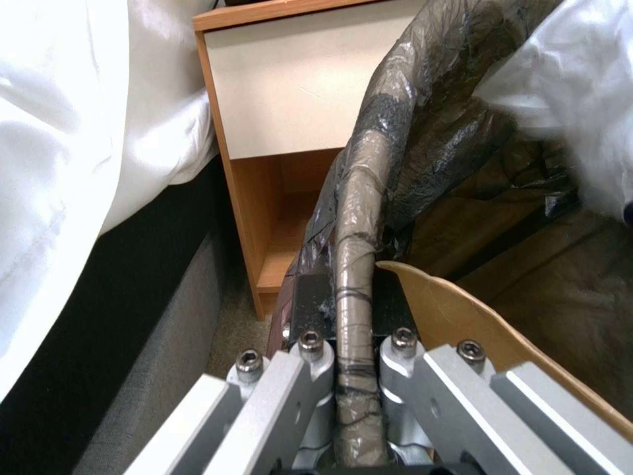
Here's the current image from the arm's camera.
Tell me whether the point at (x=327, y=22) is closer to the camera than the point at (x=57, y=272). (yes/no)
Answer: no
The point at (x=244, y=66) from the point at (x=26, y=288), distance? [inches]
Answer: Best guess: 13.7 inches.
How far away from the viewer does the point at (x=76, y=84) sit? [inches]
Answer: The depth is 8.1 inches.
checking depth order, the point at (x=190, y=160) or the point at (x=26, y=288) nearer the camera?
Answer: Looks like the point at (x=26, y=288).
